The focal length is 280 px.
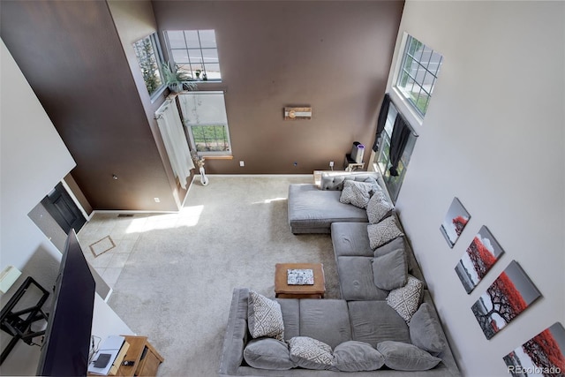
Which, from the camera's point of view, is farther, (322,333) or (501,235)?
(322,333)

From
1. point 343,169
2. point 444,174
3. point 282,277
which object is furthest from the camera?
point 343,169

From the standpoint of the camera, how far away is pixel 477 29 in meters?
2.50

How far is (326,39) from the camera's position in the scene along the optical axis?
4398mm

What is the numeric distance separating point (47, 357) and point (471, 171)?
3.52 meters

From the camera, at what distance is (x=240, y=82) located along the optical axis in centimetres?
484

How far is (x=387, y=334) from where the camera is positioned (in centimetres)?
303

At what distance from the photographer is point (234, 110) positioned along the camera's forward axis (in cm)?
518

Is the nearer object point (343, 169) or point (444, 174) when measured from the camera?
point (444, 174)

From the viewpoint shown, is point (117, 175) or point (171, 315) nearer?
point (171, 315)

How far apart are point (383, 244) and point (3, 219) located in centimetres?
405

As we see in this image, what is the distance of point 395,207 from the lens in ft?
15.0

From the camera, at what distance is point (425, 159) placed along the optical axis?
11.5 feet

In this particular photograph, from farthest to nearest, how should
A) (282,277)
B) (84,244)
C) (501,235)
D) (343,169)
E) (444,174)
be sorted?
(343,169), (84,244), (282,277), (444,174), (501,235)

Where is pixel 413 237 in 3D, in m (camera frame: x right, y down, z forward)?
(1.80, 0.68, 3.79)

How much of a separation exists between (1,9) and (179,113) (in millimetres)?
2574

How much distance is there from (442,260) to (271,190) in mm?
3476

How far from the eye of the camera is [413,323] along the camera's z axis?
2.95 metres

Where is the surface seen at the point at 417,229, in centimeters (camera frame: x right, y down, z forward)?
(180, 55, 369)

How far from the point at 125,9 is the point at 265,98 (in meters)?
2.35

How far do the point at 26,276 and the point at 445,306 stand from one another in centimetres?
401

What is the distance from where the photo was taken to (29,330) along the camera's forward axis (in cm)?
227

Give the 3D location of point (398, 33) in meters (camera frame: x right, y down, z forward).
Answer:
(1.81, -2.43, 4.31)
